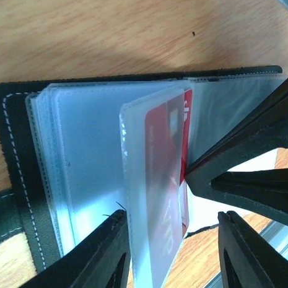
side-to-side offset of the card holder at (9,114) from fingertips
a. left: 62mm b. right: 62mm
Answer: a
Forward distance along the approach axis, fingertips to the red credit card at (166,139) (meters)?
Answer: 0.018m.
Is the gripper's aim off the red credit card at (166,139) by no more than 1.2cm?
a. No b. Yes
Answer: a
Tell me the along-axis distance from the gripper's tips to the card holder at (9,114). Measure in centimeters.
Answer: 1.2cm.
